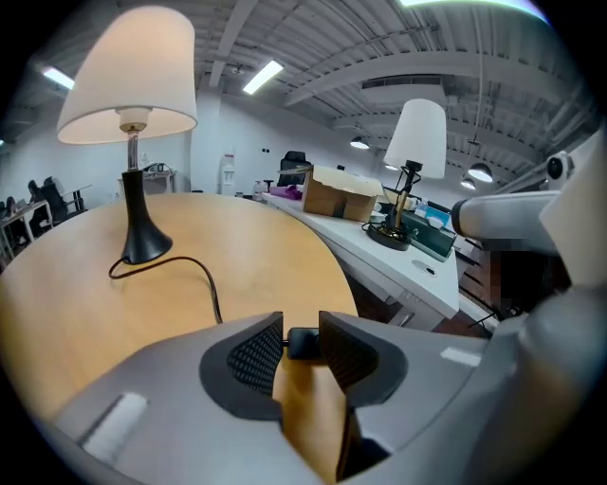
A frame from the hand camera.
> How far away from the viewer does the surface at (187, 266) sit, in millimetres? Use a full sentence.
The surface at (187, 266) sits 173 millimetres from the camera.
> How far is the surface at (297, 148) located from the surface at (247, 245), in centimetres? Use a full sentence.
Measured point to point, the surface at (297, 148) and the surface at (247, 245) are 462.1 centimetres apart.
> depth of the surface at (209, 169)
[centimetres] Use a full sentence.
From the lens, the surface at (209, 169) is about 280.1 centimetres away.
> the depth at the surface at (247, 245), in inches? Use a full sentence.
The surface at (247, 245) has a depth from the camera of 10.1 inches.
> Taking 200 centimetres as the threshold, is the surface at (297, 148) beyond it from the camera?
yes
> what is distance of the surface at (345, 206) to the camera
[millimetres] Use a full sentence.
The estimated depth of the surface at (345, 206) from the camera is 482 millimetres.
